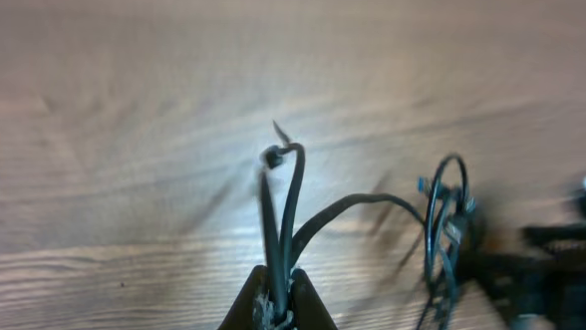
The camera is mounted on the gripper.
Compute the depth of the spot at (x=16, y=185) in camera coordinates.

The spot at (x=16, y=185) sits about 23.2 cm away.

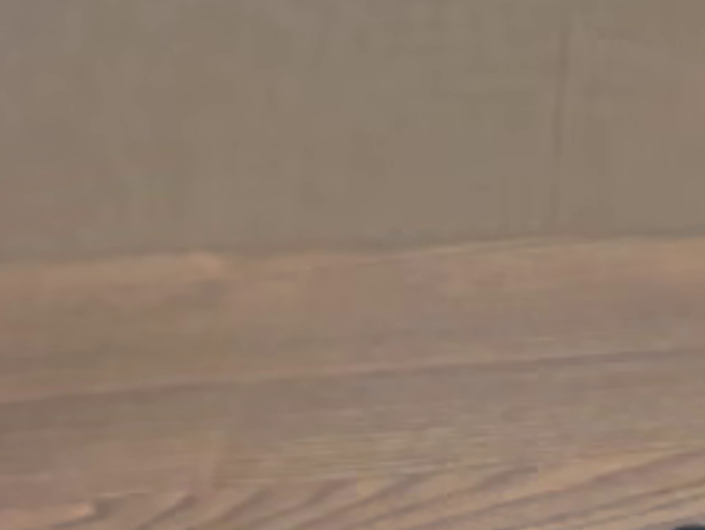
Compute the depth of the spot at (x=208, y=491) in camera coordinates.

The spot at (x=208, y=491) sits about 40.9 cm away.

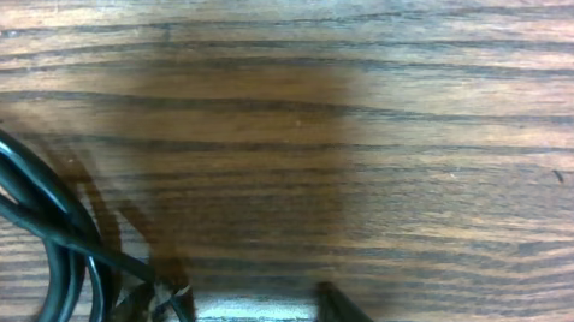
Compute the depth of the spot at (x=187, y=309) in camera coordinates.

The spot at (x=187, y=309) sits about 9.7 cm away.

